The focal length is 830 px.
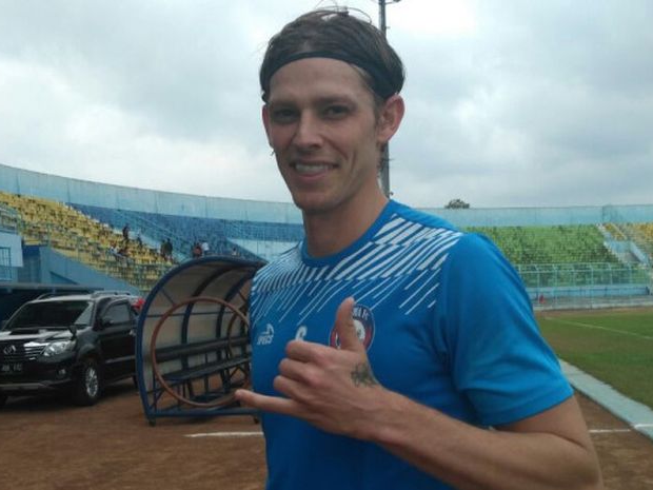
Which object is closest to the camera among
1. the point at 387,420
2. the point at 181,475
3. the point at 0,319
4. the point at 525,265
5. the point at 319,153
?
the point at 387,420

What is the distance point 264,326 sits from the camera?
211cm

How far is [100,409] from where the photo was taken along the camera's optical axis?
13481 millimetres

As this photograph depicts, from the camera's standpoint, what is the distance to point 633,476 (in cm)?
711

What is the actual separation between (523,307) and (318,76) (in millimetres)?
701

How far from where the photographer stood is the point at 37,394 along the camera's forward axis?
13.1m

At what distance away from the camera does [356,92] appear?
6.20 feet

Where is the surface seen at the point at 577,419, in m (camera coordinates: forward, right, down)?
(1.59, 0.48, 0.34)

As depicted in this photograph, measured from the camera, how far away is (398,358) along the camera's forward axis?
1.67 meters

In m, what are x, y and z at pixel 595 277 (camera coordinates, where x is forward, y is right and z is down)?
(48.52, 15.80, 1.92)

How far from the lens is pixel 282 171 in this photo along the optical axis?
77.3 inches

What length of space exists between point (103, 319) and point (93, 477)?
6641mm

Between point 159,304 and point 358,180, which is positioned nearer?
point 358,180

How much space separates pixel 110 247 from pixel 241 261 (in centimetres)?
2661

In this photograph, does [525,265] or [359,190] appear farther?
[525,265]

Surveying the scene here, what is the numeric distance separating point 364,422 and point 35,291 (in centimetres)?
2049

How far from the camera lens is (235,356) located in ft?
51.5

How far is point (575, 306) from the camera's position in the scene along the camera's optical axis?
4707 centimetres

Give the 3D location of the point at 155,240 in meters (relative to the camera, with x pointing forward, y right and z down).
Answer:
(43.30, -8.99, -0.22)

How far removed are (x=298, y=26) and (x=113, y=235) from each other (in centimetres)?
3941

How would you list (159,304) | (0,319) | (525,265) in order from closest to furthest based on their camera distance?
(159,304) → (0,319) → (525,265)

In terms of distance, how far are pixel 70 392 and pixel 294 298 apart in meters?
12.1

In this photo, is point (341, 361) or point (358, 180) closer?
point (341, 361)
